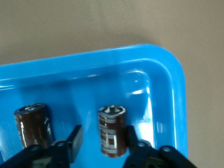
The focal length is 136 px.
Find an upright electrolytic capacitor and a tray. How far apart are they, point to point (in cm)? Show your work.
Upright electrolytic capacitor: at (112, 131), depth ≈ 13.2 cm
Tray: at (164, 66), depth ≈ 11.5 cm
Offset in the image plane ≈ 7.5 cm
Depth offset = 13.2 − 11.5 = 1.7 cm
Straight-line distance = √(offset in the image plane² + depth offset²) = √(7.5² + 1.7²) = 7.7 cm
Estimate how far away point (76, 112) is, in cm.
15.8
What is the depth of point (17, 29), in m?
0.143
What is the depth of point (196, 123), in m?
0.160
